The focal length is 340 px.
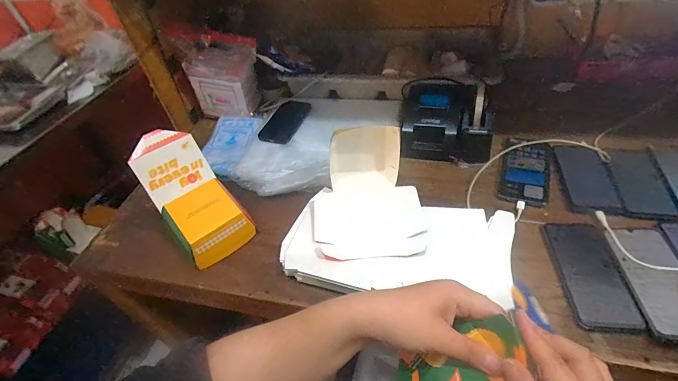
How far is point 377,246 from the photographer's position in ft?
1.700

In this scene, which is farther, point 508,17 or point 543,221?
point 508,17

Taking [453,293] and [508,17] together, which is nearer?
[453,293]

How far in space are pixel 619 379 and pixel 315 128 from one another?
617 millimetres

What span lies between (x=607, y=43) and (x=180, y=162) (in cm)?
91.8

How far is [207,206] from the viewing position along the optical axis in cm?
53.8

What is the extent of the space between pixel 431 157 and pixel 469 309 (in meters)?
0.421

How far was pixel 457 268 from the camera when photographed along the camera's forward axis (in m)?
0.470

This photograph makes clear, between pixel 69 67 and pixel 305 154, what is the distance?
901 mm

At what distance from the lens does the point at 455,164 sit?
2.143 feet

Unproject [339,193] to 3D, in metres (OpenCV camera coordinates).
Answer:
(0.000, 0.005, 0.583)

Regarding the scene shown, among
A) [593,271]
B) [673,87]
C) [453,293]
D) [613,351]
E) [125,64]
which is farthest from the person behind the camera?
[125,64]

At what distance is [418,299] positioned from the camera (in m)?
0.292

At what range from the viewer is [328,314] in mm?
306

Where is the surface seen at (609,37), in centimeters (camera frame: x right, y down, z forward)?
(59.0, -33.3, 74.5)

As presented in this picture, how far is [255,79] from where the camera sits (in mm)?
737

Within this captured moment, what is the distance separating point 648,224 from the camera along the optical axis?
502 millimetres

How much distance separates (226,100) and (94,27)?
1.814ft

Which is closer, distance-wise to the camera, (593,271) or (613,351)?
(613,351)

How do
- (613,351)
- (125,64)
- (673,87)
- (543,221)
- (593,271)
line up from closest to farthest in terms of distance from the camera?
(613,351)
(593,271)
(543,221)
(673,87)
(125,64)

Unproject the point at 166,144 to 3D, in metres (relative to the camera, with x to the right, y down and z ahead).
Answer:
(-0.290, -0.077, 0.575)

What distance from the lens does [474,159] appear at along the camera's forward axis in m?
0.640

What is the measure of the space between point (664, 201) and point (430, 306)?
494mm
